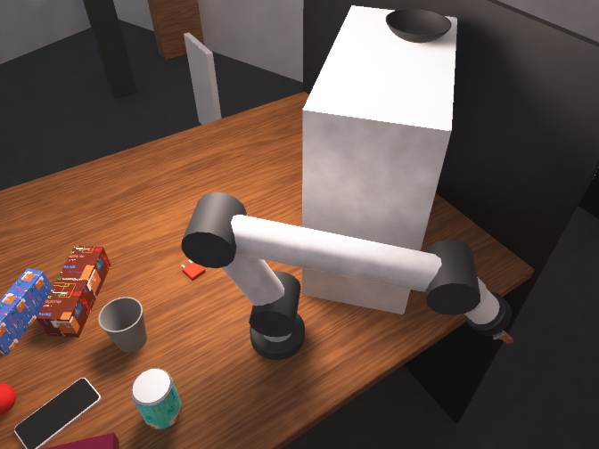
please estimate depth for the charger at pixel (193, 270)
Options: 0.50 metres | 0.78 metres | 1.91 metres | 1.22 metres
1.22 metres
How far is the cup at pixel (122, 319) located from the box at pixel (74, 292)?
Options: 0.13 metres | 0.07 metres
0.13 metres
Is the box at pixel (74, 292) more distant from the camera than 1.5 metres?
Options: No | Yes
No
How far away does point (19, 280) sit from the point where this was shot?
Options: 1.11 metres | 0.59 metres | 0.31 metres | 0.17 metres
1.11 metres
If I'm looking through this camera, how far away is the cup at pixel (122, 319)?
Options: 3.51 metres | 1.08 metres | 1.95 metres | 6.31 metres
1.08 metres
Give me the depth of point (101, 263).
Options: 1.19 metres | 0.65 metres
1.19 metres
